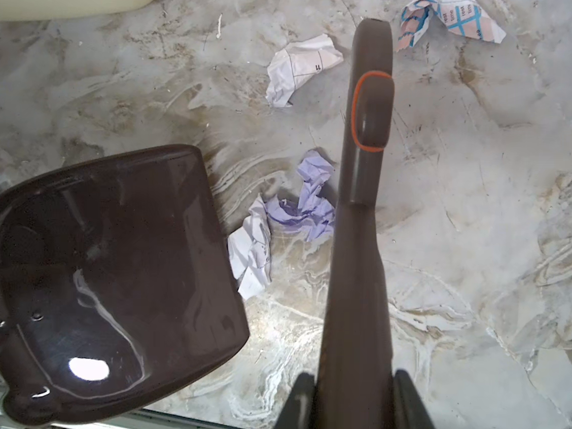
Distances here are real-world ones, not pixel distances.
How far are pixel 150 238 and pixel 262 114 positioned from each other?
123 mm

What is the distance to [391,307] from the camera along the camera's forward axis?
29.4 centimetres

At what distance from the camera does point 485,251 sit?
0.280m

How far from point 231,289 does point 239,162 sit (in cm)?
9.9

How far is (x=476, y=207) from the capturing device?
0.278m

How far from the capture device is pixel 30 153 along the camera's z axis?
31.9cm

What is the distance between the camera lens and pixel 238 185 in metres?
0.302

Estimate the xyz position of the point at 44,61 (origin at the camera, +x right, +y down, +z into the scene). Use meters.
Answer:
(-0.188, -0.117, 0.312)

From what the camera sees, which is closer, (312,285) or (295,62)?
(295,62)

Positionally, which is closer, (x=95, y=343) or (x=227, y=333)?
(x=95, y=343)

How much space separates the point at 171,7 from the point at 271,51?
0.283ft

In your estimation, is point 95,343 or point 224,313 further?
point 224,313

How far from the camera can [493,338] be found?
0.935ft

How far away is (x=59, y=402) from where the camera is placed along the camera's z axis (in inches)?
10.20

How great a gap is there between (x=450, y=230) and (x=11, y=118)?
371mm

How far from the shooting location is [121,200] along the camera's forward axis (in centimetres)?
25.8

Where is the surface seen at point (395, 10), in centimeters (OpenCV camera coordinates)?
(9.5, -16.5, 27.4)

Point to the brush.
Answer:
(355, 272)
